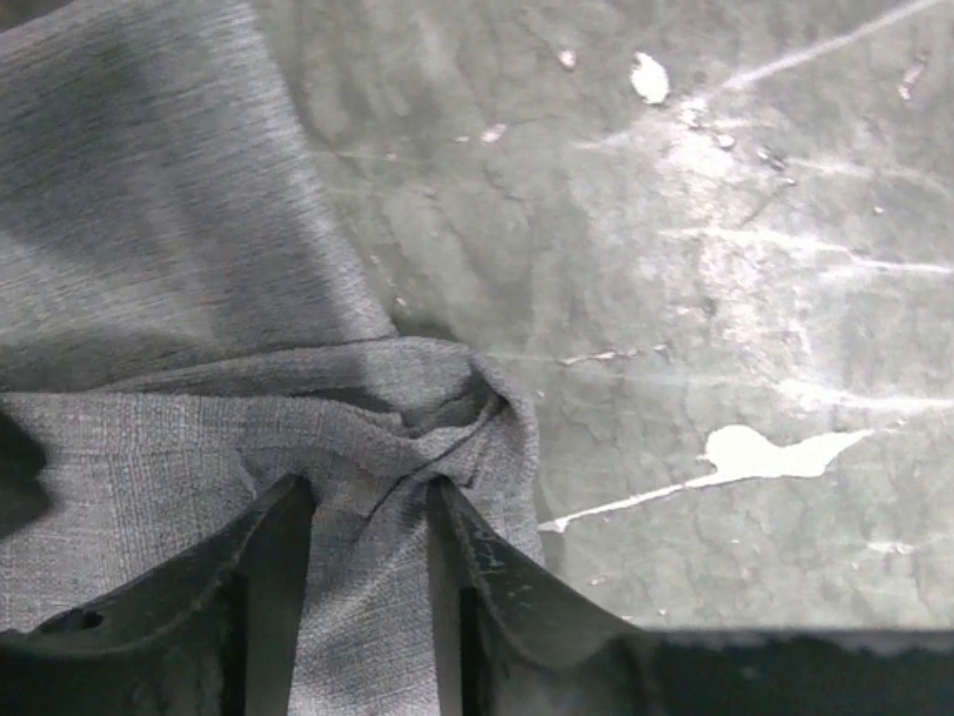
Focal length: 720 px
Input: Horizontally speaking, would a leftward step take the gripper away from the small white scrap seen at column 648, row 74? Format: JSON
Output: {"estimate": true}
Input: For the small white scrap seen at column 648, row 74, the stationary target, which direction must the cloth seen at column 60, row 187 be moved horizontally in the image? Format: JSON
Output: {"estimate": "right"}
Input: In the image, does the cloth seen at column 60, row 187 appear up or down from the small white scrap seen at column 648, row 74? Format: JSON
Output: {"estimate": "down"}
